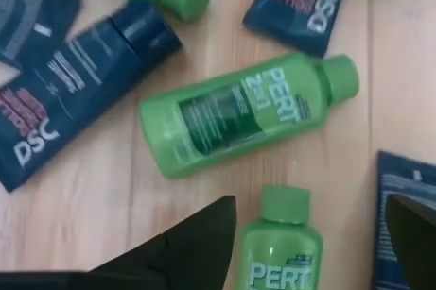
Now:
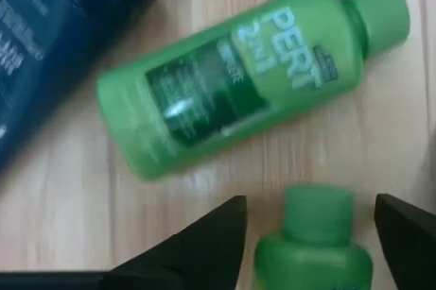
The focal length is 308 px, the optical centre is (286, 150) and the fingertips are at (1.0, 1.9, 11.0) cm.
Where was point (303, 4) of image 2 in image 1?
[290, 66]
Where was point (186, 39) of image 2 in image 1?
[209, 81]
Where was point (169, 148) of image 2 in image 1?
[191, 155]
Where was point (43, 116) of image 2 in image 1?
[81, 127]
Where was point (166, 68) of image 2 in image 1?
[194, 100]
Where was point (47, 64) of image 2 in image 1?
[102, 88]
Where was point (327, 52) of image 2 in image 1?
[304, 100]
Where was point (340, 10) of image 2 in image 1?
[313, 73]
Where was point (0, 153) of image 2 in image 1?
[49, 150]
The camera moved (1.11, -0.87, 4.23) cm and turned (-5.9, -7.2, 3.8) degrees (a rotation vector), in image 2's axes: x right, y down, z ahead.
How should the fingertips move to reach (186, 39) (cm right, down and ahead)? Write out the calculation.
Match in image 1: (209, 81)
Lens distortion: small
With the camera's turn undone = (209, 81) rotated by (5.9, 7.2, -3.8) degrees = (242, 53)
Shift in x = 242 - 186 = 56 px
Pixels from centre = 242 - 286 = -44 px
Depth = (focal length * move right - pixels from centre * move ahead) / shift = (308 * 1.11 - (-44) * 4.23) / 56 = (341.88 - (-186.12)) / 56 = 528 / 56 = 9.4 cm
Right of the camera = (x - centre x) * depth / focal length = (186 - 286) * 9.4 / 308 = -3.1 cm
Down from the camera = (y - centre y) * depth / focal length = (39 - 150) * 9.4 / 308 = -3.4 cm
Offset = (right, down, depth) - fingertips = (-3.1, -3.4, 9.4) - (1.0, 1.9, 11.0) = (-4.1, -5.3, -1.6) cm
Is that point where the fingertips would close? no
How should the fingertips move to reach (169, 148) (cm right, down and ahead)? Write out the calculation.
Match in image 1: (191, 155)
Lens distortion: small
With the camera's turn undone = (191, 155) rotated by (5.9, 7.2, -3.8) degrees = (231, 128)
Shift in x = 231 - 169 = 62 px
Pixels from centre = 231 - 286 = -55 px
Depth = (focal length * move right - pixels from centre * move ahead) / shift = (308 * 1.11 - (-55) * 4.23) / 62 = (341.88 - (-232.65)) / 62 = 574.53 / 62 = 9.3 cm
Right of the camera = (x - centre x) * depth / focal length = (169 - 286) * 9.3 / 308 = -3.5 cm
Down from the camera = (y - centre y) * depth / focal length = (148 - 150) * 9.3 / 308 = -0.1 cm
Offset = (right, down, depth) - fingertips = (-3.5, -0.1, 9.3) - (1.0, 1.9, 11.0) = (-4.5, -2.0, -1.7) cm
Is that point where the fingertips would close? no
